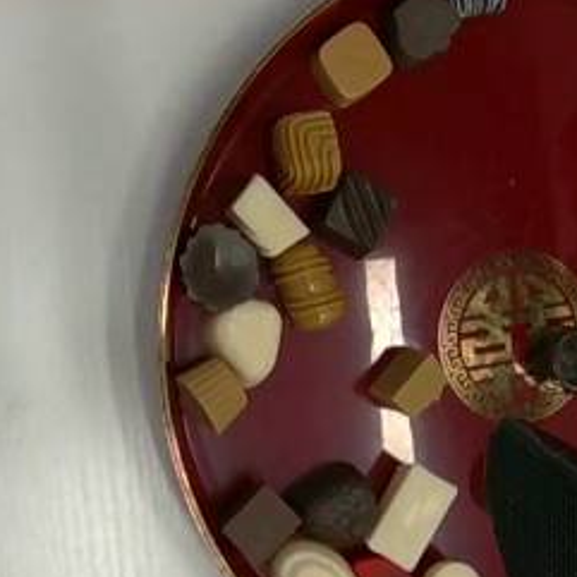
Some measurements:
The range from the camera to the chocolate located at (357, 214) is 344 millimetres.
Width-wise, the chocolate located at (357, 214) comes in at 25 millimetres.
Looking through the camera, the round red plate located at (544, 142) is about 376 millimetres away.
